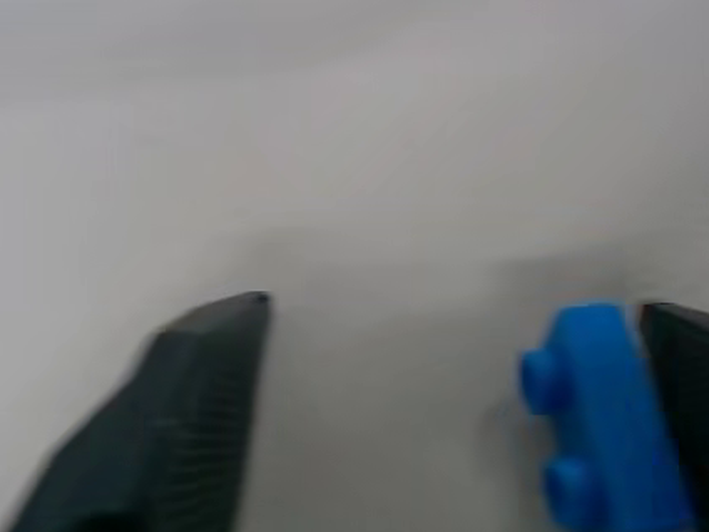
Calculate the distance from the small blue block at [604, 430] to the point at [448, 432]. In inches, please. 0.9 inches
